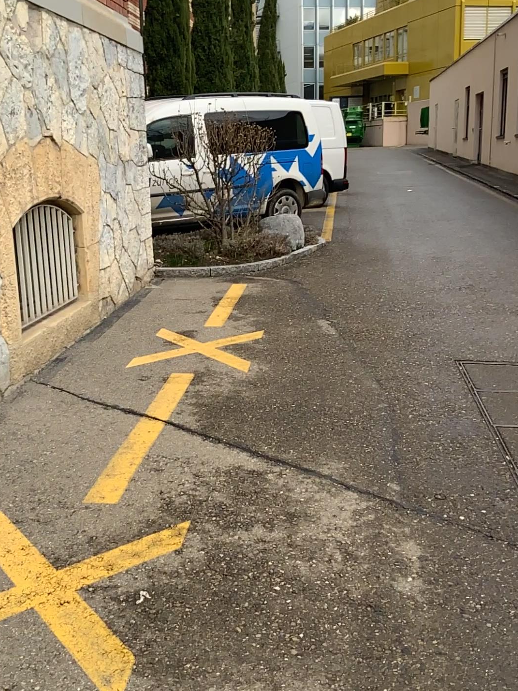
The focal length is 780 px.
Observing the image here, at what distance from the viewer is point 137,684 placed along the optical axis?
218 centimetres

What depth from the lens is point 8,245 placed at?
14.5 feet

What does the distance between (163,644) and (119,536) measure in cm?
67

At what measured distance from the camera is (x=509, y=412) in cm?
426

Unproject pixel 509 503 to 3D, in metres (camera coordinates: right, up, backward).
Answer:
(1.02, -0.65, -3.26)

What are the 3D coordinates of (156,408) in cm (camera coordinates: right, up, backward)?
(-56, -34, -427)

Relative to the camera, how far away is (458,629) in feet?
7.95

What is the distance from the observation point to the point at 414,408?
169 inches

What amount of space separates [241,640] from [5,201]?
9.74ft

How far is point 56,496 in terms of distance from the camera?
3243 mm

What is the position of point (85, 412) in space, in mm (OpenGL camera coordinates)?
(-938, -360, -4216)

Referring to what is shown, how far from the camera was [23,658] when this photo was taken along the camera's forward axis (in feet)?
7.41

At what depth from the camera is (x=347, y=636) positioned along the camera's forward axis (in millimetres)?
2380

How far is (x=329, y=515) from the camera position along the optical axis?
3127 millimetres

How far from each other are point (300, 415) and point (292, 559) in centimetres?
147
